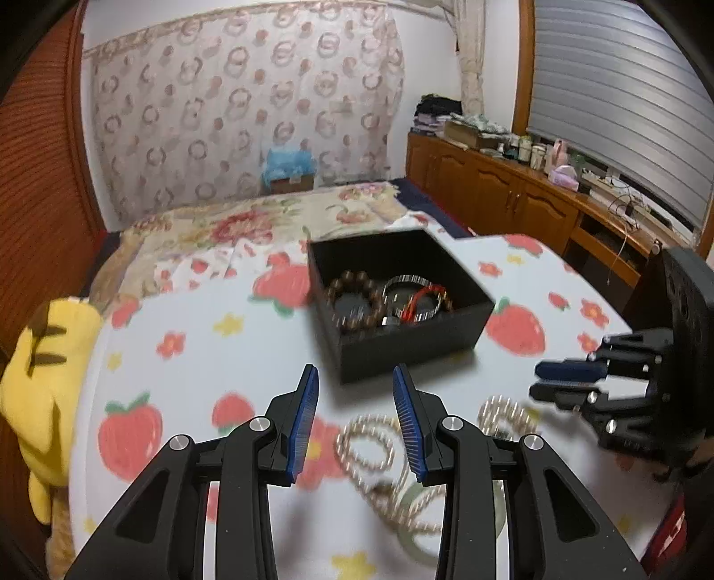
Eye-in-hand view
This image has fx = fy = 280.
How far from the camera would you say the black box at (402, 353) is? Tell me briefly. The camera is 7.8 in from the black box at (402, 353).
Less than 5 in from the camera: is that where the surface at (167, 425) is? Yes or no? no
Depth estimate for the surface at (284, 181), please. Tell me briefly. Maybe 65.6 in.
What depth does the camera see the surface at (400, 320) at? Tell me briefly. Depth: 9.5 in.
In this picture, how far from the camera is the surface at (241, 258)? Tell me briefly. It's 27.4 in away.
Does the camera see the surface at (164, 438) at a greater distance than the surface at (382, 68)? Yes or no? no
